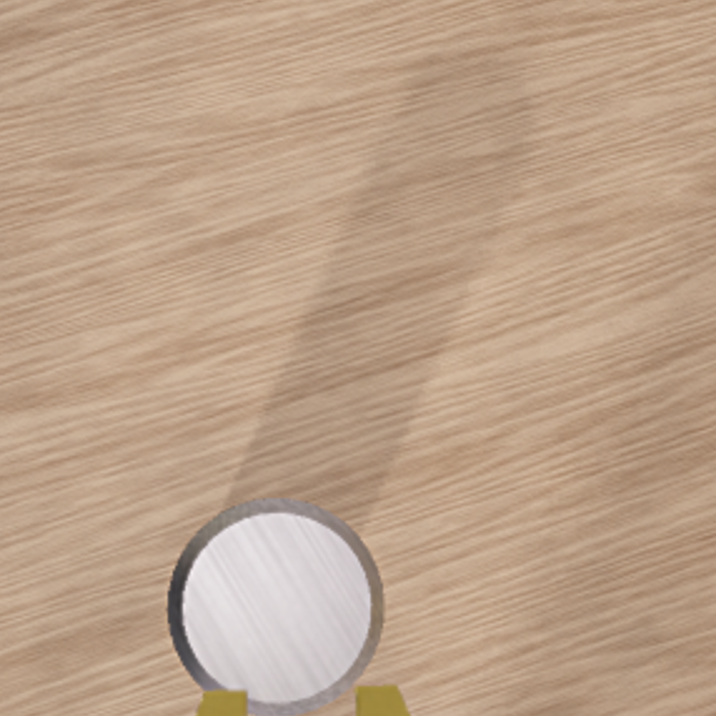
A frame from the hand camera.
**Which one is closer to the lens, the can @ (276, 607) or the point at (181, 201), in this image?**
The can @ (276, 607).

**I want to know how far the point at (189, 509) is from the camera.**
0.340 m.

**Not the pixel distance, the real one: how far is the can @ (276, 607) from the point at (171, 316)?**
0.176 m.

